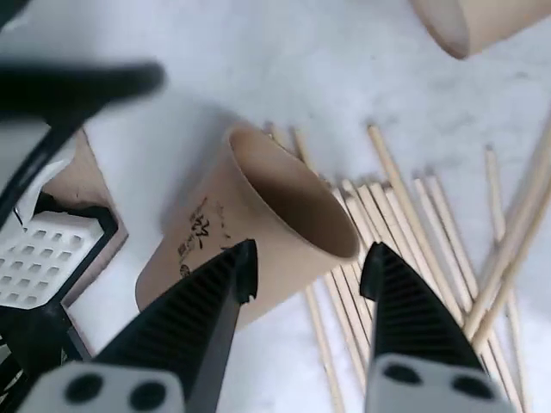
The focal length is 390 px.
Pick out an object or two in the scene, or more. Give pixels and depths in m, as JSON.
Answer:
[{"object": "paper cup", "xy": [259, 215], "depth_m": 0.147}]

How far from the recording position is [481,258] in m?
0.23

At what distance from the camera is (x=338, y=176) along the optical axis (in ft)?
0.69

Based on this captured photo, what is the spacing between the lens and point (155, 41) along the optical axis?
187 millimetres

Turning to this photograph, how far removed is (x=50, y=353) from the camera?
226 mm

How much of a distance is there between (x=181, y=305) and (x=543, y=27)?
218 millimetres

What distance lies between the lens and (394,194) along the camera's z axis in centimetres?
21.3

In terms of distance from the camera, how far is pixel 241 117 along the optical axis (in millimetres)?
199

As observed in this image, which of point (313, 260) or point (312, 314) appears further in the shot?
point (312, 314)

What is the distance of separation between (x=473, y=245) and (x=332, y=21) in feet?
0.47

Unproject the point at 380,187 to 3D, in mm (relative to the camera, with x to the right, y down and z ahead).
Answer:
(59, -8, 211)

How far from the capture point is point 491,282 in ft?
0.75

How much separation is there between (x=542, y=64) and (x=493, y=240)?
9.5 centimetres

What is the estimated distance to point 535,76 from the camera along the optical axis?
20.0cm

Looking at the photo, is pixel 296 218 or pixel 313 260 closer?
pixel 313 260

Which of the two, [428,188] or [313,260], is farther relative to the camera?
[428,188]

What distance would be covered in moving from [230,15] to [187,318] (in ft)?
0.48

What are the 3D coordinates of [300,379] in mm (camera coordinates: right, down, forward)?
(19, 111, 245)
